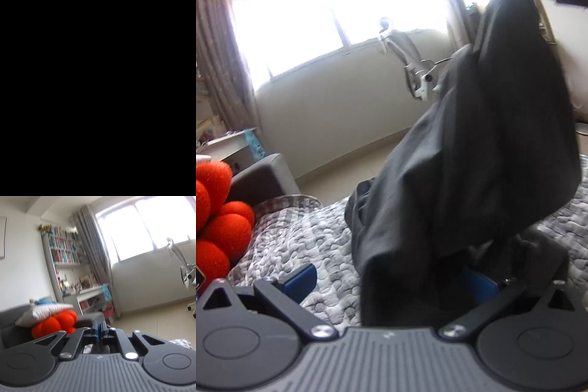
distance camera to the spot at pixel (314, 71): 1.80 m
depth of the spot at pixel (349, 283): 0.24 m
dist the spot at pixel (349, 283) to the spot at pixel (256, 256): 0.26 m
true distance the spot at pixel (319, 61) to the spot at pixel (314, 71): 0.11 m
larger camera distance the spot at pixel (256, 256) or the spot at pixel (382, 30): The spot at pixel (382, 30)
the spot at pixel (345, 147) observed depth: 2.15 m
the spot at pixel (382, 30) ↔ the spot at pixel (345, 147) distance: 1.18 m
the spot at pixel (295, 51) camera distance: 1.68 m
